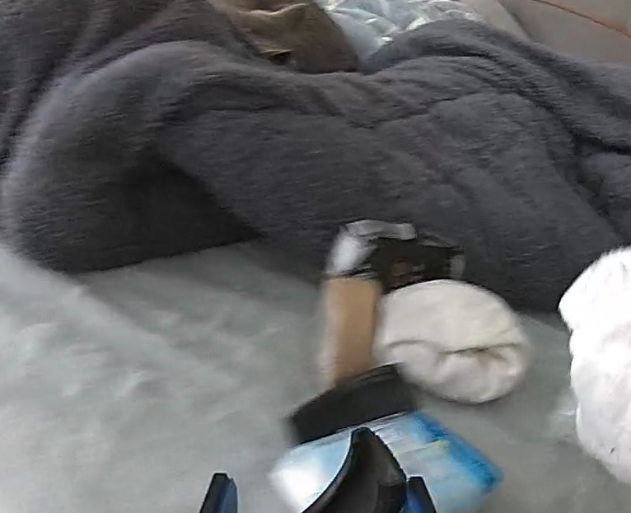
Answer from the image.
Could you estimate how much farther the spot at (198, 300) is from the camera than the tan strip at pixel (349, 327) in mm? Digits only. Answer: 56
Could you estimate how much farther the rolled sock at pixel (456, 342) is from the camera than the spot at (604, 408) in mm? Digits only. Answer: 125
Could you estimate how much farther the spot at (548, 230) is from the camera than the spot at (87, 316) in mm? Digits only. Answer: 91
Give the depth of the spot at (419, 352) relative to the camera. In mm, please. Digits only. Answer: 232
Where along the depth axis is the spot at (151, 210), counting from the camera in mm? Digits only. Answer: 268
